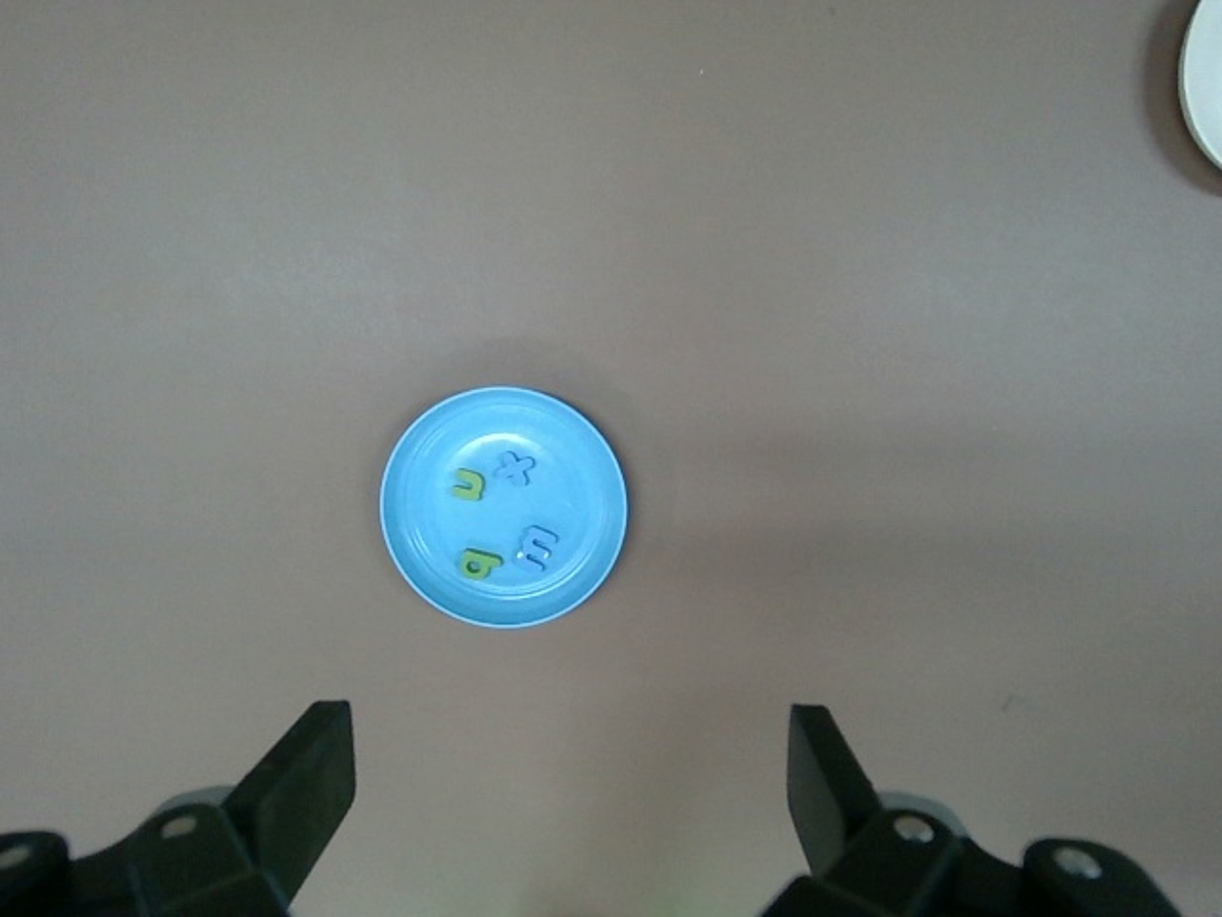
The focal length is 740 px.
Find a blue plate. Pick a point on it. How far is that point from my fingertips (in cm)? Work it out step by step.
Where the fingertips would meet: at (570, 746), depth ≈ 16.4 cm
Blue plate: at (503, 486), depth ≈ 61.5 cm
Ahead = object depth - fingertip depth = 61.5 - 16.4 = 45.1 cm
Right of the fingertips ≈ -8.4 cm
Down from the fingertips ≈ -4.6 cm
Straight-line distance = sqrt(ahead^2 + right^2 + down^2) = sqrt(45.1^2 + (-8.4)^2 + (-4.6)^2) = 46.1 cm
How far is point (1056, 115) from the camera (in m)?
0.59
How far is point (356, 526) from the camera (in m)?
0.62
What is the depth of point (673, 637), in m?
0.64
